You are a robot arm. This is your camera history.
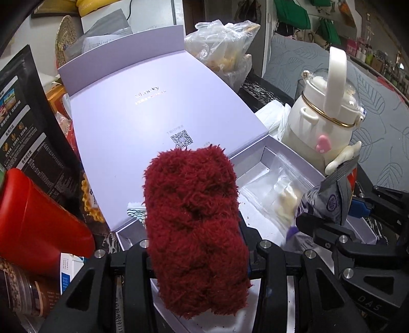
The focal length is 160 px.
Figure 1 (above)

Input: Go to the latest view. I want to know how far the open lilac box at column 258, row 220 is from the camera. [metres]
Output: 0.182
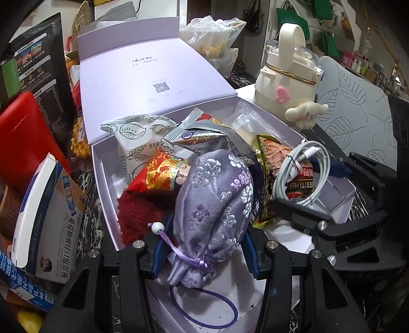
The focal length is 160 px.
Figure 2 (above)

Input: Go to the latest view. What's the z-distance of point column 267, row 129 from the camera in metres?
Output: 0.201
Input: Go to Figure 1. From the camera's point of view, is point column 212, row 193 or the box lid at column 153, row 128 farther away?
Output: box lid at column 153, row 128
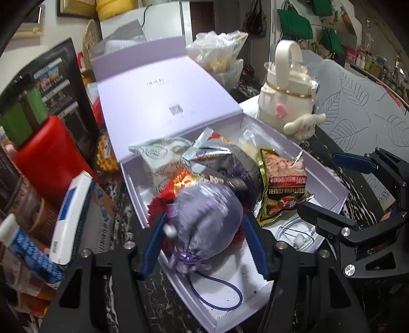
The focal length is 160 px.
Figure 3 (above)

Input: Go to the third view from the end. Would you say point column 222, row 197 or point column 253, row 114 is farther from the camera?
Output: point column 253, row 114
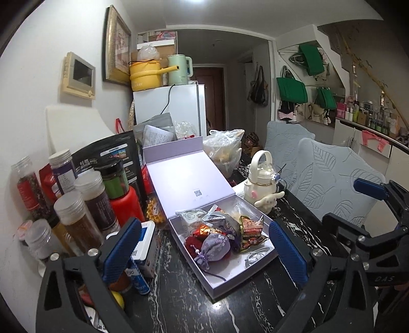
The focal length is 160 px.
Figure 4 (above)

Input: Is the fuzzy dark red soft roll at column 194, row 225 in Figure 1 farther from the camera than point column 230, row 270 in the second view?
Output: no
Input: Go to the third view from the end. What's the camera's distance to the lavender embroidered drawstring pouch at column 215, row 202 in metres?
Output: 0.078
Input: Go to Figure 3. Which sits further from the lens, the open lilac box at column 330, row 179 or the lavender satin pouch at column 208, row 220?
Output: open lilac box
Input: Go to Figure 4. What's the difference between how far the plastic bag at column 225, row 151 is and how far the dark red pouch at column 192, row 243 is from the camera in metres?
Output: 0.293
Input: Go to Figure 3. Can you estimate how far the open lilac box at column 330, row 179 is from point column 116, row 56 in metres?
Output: 0.438
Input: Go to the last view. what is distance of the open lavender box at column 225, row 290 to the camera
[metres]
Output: 0.246
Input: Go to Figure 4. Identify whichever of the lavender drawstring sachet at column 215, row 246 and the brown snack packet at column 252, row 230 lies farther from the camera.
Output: brown snack packet
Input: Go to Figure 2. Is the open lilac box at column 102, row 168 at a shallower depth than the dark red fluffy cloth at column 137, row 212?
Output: no
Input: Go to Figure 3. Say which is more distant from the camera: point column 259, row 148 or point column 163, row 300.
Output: point column 259, row 148
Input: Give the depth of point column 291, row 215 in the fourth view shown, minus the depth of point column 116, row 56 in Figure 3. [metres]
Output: 0.218
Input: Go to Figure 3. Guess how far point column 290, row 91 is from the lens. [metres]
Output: 0.176
